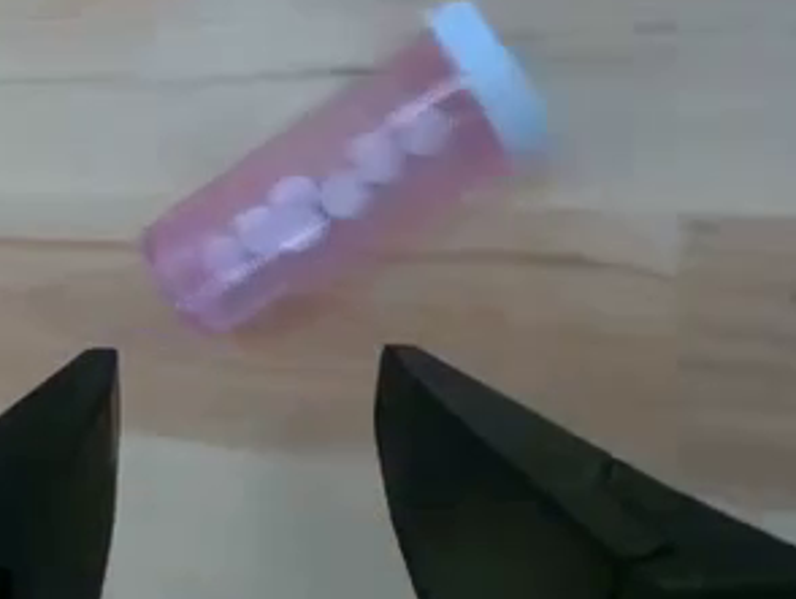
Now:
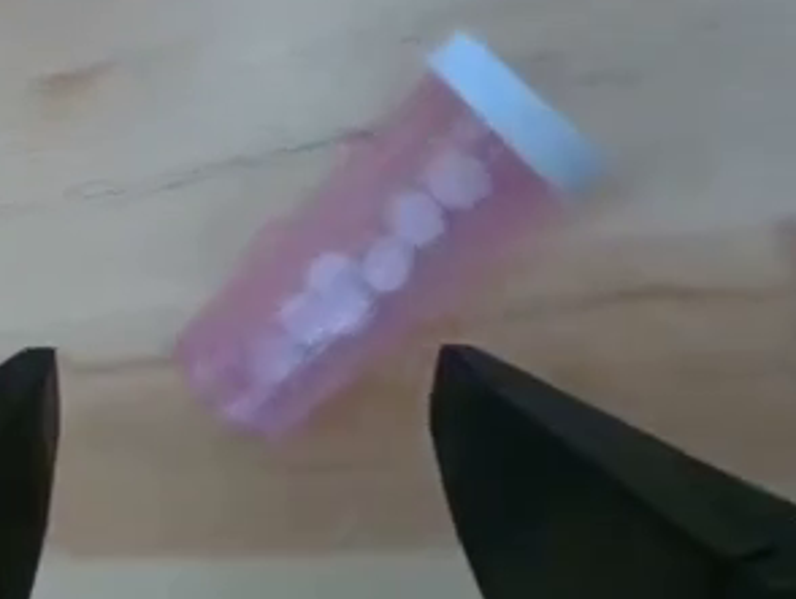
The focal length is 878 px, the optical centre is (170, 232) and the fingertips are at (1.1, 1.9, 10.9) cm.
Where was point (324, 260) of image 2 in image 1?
[290, 181]
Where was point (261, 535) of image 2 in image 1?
[201, 425]
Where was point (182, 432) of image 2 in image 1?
[140, 315]
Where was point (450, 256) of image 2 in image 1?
[404, 197]
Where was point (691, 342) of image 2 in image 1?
[592, 310]
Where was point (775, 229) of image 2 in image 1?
[682, 223]
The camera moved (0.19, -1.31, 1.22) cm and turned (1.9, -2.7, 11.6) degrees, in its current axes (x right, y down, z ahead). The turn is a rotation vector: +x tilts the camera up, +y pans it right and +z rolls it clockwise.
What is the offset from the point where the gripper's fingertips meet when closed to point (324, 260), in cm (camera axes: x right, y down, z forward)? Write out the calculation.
In image 1: (290, 181)
Lens distortion: small
Without the rotation = (290, 181) rotated by (-1.9, 2.7, -11.6) degrees = (322, 182)
Disparity in y = 182 − 260 = -78 px
Pixels from centre = 182 − 232 = -50 px
Depth = (focal length × move down − pixels from centre × move ahead) / disparity = (878 × (-1.31) − (-50) × 1.22) / (-78) = (-1150.18 − (-61)) / (-78) = -1089.18 / (-78) = 14.0 cm
Right of the camera = (x − centre x) × depth / focal length = (324 − 170) × 14.0 / 878 = 2.5 cm
Down from the camera = (y − centre y) × depth / focal length = (260 − 232) × 14.0 / 878 = 0.4 cm
From the fingertips = (right, down, depth) − fingertips = (2.5, 0.4, 14.0) − (1.1, 1.9, 10.9) = (1.4, -1.5, 3.1) cm
If I closed now, would that point be between the fingertips? no
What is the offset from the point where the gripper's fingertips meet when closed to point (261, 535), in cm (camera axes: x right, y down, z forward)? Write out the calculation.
In image 1: (201, 425)
Lens distortion: small
Without the rotation = (201, 425) rotated by (-1.9, 2.7, -11.6) degrees = (284, 442)
Disparity in y = 442 − 535 = -93 px
Pixels from centre = 442 − 232 = 210 px
Depth = (focal length × move down − pixels from centre × move ahead) / disparity = (878 × (-1.31) − 210 × 1.22) / (-93) = (-1150.18 − 256.2) / (-93) = -1406.38 / (-93) = 15.1 cm
Right of the camera = (x − centre x) × depth / focal length = (261 − 170) × 15.1 / 878 = 1.6 cm
Down from the camera = (y − centre y) × depth / focal length = (535 − 232) × 15.1 / 878 = 5.2 cm
From the fingertips = (right, down, depth) − fingertips = (1.6, 5.2, 15.1) − (1.1, 1.9, 10.9) = (0.5, 3.3, 4.2) cm
If I closed now, would that point be between the fingertips? no
